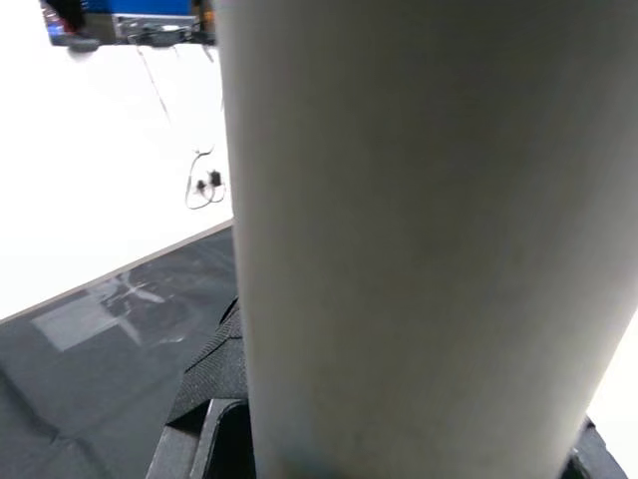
What's the z-distance of pixel [353, 201] from the camera? Tell me briefly.
=> Its depth is about 4.0 cm.
Between pixel [301, 289] and pixel [92, 446], what's closest to the camera? Tell me briefly.
=> It's pixel [301, 289].
Compared with pixel [420, 243], is pixel [241, 406] farther from the camera? (yes/no)
=> yes
